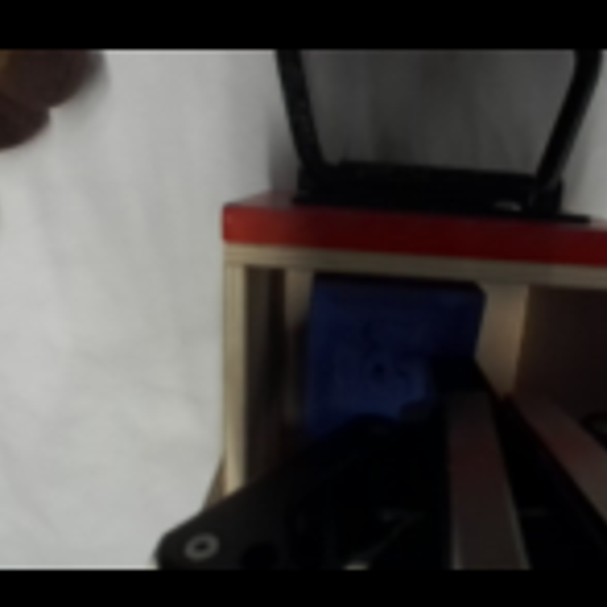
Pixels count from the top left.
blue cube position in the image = [381, 357]
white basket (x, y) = No white basket visible.
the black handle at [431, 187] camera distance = 153 millimeters.
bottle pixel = Bottle not visible.
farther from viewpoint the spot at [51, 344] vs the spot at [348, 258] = The spot at [51, 344].
